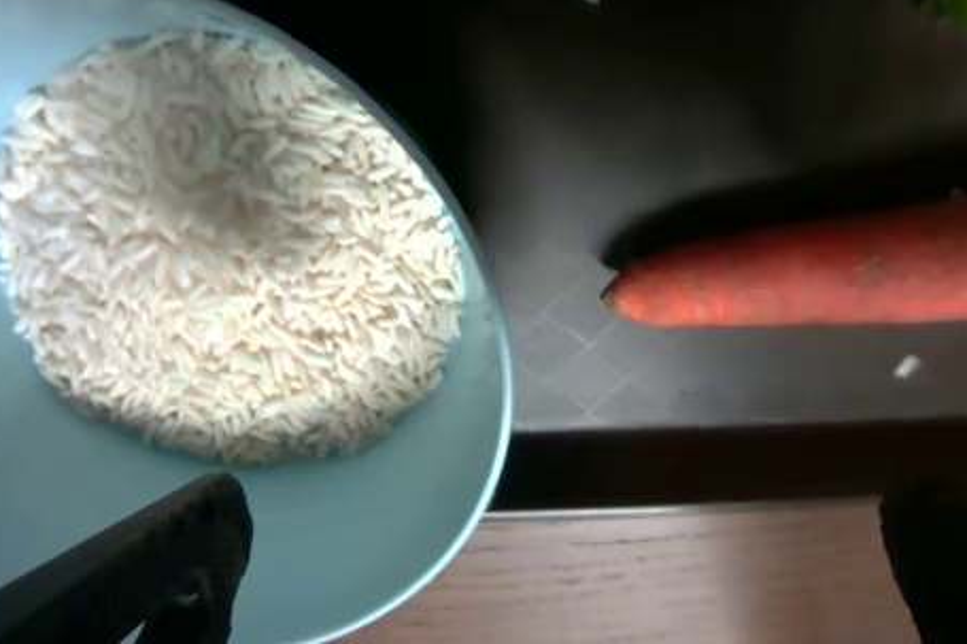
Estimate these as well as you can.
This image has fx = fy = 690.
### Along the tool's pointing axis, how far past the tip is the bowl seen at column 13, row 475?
Roughly 1.3 in.

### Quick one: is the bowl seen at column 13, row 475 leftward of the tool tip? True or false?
True.

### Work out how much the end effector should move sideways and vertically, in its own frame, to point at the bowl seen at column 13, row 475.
4.3 in to the left; 1.0 in down.

